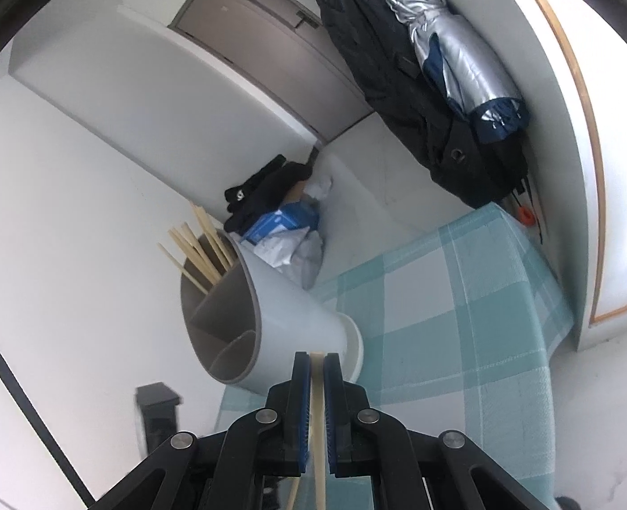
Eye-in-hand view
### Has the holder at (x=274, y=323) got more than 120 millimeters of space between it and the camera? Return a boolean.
true

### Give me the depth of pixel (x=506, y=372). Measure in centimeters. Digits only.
14.0

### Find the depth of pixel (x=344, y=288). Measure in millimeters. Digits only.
341

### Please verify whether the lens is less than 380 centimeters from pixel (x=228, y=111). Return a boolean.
true

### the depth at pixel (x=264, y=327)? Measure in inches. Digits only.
7.4

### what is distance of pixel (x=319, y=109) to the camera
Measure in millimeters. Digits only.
2247

